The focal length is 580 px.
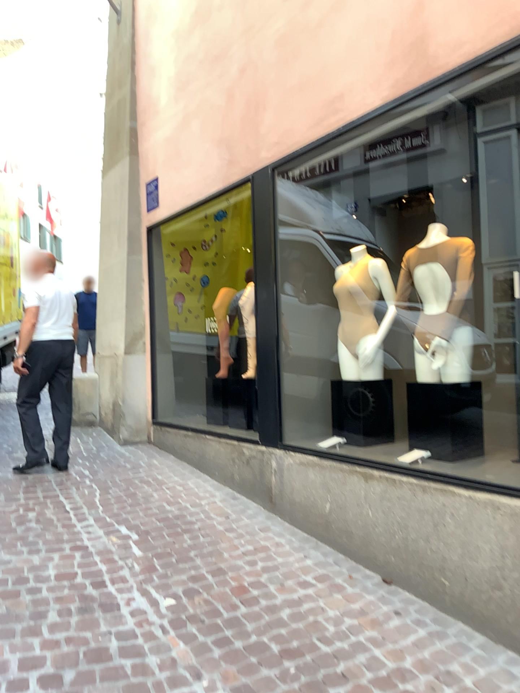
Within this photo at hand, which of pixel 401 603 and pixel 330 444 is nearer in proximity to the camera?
pixel 401 603

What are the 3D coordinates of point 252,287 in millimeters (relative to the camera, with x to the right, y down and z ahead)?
(-59, -371, 3705)

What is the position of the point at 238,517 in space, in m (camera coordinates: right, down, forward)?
(-0.14, 1.09, 3.62)

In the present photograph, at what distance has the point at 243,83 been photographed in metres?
3.92

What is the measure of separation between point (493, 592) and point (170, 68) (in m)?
4.59

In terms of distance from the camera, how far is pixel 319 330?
387 cm

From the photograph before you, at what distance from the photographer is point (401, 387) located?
390cm

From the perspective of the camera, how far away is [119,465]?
4.54 meters

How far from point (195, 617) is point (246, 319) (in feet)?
5.97

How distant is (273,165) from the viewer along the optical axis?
3596mm

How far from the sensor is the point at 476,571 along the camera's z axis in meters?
2.44

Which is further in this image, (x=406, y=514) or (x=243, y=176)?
(x=243, y=176)

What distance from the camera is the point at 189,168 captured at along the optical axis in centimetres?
459

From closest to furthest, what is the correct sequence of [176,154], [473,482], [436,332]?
[473,482] → [436,332] → [176,154]

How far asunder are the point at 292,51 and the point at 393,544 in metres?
2.86

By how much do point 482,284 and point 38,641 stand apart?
283 cm

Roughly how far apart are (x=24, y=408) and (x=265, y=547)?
2.21 meters

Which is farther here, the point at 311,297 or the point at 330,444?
the point at 311,297

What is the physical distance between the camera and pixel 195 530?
11.1 ft

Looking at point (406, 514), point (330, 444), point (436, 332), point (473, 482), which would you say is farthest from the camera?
point (330, 444)

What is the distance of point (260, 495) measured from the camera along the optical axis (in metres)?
3.83

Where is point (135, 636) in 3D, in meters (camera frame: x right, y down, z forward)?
(-0.51, 1.19, 2.35)

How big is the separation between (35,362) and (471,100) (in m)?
3.36
